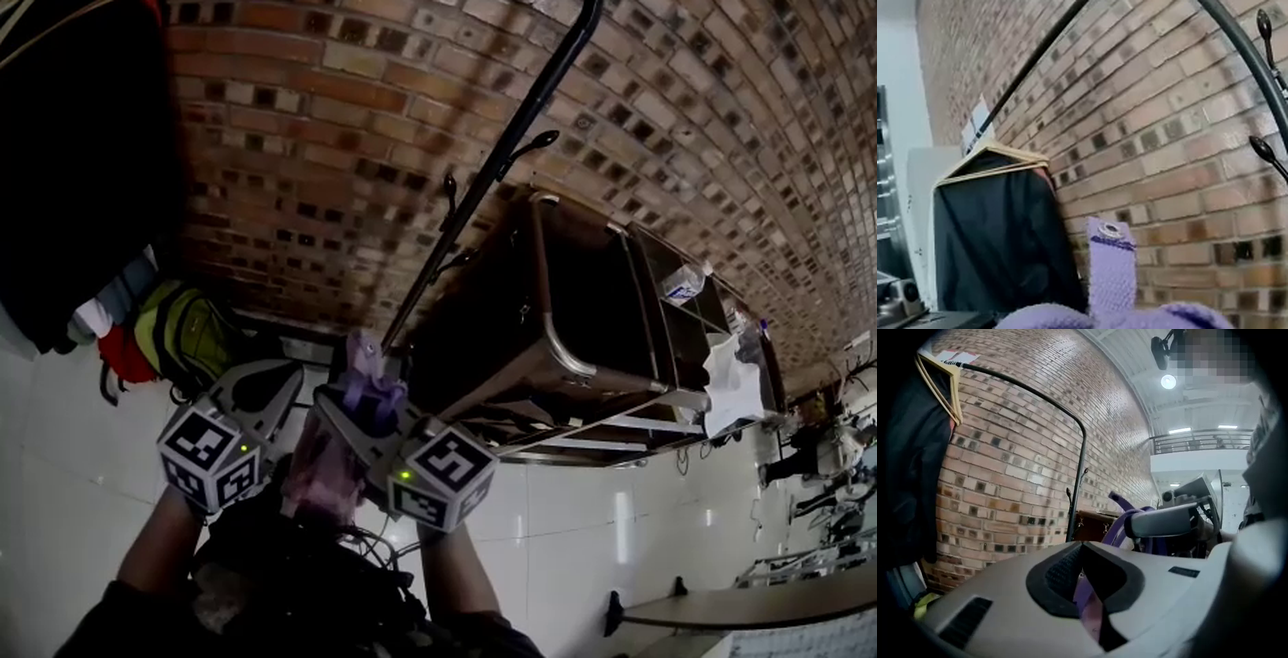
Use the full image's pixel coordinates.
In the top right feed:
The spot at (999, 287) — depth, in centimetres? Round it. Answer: ~58cm
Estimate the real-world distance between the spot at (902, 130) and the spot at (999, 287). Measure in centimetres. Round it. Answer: ~237cm
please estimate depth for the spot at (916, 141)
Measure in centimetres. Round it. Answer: ~193cm
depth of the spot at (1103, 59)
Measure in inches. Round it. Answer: ~26in
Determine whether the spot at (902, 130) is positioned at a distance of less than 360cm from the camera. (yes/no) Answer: yes
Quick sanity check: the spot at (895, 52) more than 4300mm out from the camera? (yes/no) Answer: no
